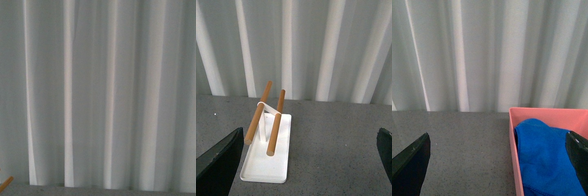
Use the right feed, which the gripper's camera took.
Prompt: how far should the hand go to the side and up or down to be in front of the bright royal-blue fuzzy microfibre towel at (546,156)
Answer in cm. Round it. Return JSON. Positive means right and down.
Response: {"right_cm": 14, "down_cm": 22}

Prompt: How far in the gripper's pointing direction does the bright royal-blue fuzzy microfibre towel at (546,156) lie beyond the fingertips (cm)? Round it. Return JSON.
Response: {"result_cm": 17}

